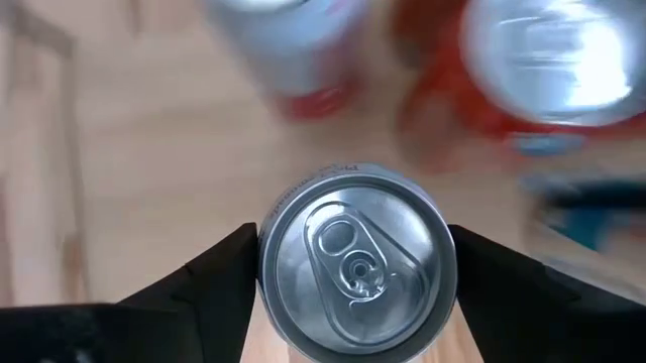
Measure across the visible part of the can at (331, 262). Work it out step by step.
True size ~ 5.5 cm
Opposite edges: (259, 262), (455, 262)
Size in pixels = 455 - 259 = 196 px
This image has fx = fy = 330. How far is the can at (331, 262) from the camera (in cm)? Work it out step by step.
Distance = focal length * true size / size in pixels = 330 * 5.5 / 196 = 9.3 cm
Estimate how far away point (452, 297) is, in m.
0.090
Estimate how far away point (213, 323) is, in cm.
6.6
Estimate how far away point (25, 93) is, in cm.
27.9
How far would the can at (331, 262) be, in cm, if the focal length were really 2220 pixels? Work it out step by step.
Distance = focal length * true size / size in pixels = 2220 * 5.5 / 196 = 62.3 cm
